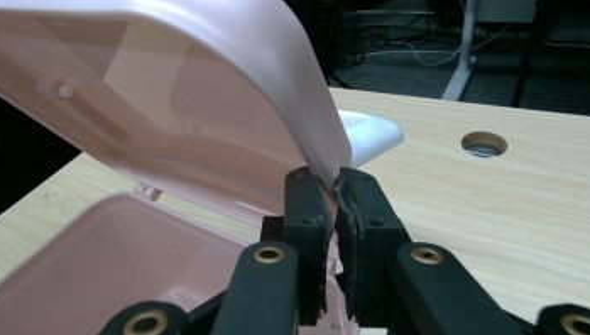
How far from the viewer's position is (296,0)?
1628 millimetres

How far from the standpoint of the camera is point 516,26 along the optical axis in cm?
174.3

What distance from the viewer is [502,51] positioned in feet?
5.878

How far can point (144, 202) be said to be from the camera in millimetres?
263

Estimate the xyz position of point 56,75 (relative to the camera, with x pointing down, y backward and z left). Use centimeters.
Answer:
(-5.1, -20.2, 13.1)

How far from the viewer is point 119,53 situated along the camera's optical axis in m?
0.176

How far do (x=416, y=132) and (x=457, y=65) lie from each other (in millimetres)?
1499

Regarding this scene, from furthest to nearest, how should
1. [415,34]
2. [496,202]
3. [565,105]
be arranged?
[415,34]
[565,105]
[496,202]

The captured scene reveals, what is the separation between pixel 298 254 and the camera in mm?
77

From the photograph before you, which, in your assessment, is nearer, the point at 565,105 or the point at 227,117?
the point at 227,117

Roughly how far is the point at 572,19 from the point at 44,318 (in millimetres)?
1334

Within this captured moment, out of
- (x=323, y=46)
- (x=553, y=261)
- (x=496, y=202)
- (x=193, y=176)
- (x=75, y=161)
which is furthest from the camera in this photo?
(x=323, y=46)

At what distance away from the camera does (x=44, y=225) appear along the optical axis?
45.4cm

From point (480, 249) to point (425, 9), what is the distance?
2062 millimetres

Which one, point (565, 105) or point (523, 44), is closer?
point (565, 105)

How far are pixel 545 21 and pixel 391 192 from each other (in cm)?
100.9

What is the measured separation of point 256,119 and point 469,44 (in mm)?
1674

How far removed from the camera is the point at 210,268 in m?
0.283

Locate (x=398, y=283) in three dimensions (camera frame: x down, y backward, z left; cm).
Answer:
(2.2, -6.8, -1.9)

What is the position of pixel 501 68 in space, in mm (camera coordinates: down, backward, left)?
(-454, -1686, -948)

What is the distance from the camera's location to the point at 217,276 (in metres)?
0.290

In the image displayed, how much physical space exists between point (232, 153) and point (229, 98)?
0.039 meters

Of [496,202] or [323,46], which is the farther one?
[323,46]
